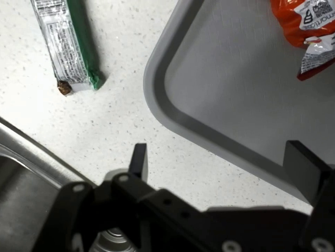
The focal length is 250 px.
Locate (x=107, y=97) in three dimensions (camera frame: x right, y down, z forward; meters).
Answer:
(-0.068, -0.032, 0.287)

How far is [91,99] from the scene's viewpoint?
290mm

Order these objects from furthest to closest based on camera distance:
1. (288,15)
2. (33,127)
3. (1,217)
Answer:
(1,217) → (33,127) → (288,15)

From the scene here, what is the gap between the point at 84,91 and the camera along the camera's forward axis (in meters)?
0.29

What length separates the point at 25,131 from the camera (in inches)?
12.53

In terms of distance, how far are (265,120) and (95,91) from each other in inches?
7.49

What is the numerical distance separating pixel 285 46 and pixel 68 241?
0.24m

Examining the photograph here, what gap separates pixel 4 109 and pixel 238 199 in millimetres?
311

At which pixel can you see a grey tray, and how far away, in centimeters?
(239,87), 26.4 centimeters

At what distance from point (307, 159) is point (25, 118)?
0.30 m

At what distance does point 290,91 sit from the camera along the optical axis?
0.26 metres

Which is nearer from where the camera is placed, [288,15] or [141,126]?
[288,15]

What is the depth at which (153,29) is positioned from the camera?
251 millimetres

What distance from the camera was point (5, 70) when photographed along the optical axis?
0.29m

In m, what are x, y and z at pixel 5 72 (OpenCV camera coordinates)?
(-0.183, -0.060, 0.287)

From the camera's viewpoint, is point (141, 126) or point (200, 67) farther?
point (141, 126)

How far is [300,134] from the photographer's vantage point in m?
0.28

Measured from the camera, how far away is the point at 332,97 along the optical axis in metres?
0.26
